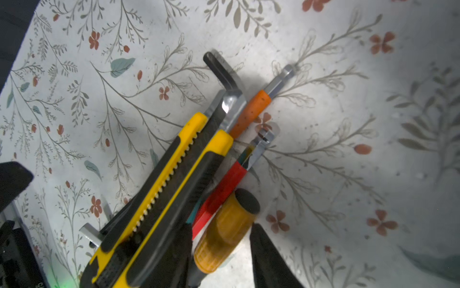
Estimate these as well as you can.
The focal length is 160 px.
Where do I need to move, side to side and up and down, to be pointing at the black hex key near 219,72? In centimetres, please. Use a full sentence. The move is 0.0 centimeters to the left and 7.6 centimeters up.
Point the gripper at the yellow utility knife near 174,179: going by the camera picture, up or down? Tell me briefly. Up, in its own frame.
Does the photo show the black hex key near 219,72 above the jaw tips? Yes.
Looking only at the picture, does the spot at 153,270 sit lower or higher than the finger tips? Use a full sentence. In the picture, the spot at 153,270 appears lower than the finger tips.
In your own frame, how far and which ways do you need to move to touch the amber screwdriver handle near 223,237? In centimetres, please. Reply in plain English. 0.2 centimeters to the right, 0.4 centimeters down and 0.0 centimeters back to reach the amber screwdriver handle near 223,237.
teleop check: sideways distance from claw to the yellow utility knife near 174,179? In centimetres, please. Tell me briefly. From here, 2.7 centimeters to the left.
